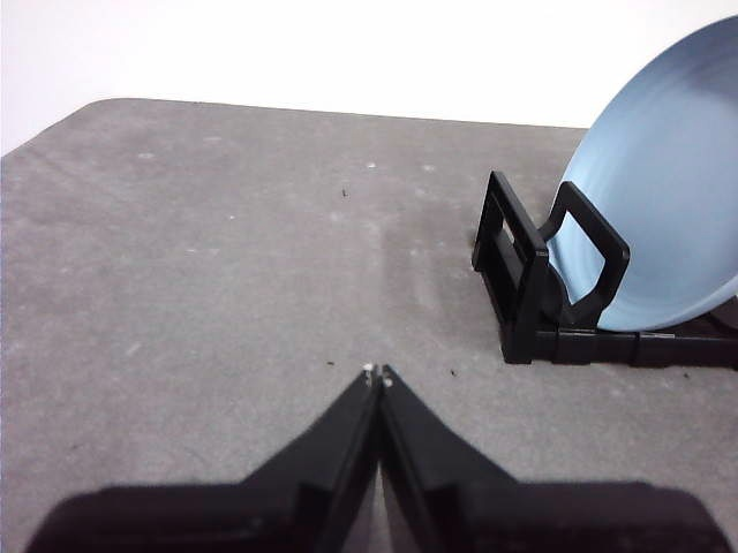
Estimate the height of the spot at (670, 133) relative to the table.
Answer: 0.114 m
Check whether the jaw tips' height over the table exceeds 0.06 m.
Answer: Yep
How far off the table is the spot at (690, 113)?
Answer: 0.129 m
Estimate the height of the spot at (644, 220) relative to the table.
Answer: 0.065 m
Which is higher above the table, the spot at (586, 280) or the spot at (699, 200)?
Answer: The spot at (699, 200)
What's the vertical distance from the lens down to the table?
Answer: 0.209 m
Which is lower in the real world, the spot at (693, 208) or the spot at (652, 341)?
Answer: The spot at (652, 341)
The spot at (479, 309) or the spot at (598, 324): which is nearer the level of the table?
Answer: The spot at (479, 309)
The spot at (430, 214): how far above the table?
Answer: 0.000 m
